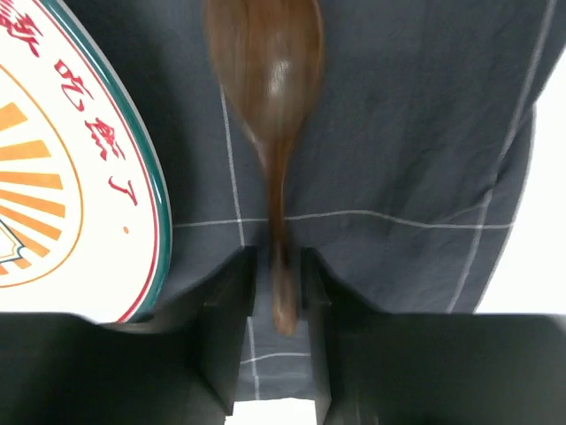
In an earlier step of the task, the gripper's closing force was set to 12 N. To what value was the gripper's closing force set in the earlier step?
The gripper's closing force was set to 12 N.
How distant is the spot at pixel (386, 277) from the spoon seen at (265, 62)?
108 mm
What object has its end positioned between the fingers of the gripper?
A brown spoon
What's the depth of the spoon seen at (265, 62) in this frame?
106 mm
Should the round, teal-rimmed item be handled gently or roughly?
Gently
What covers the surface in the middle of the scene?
The surface is covered by a dark grey cloth with thin white lines.
